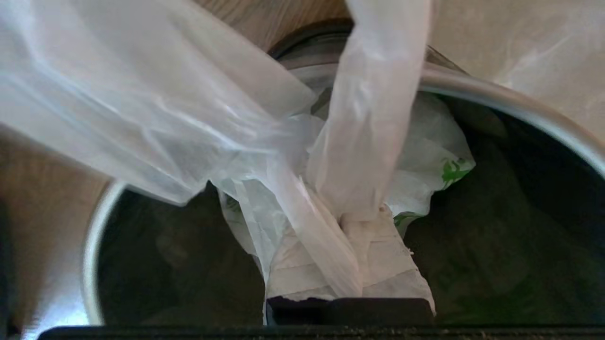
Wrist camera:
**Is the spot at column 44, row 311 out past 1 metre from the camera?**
no

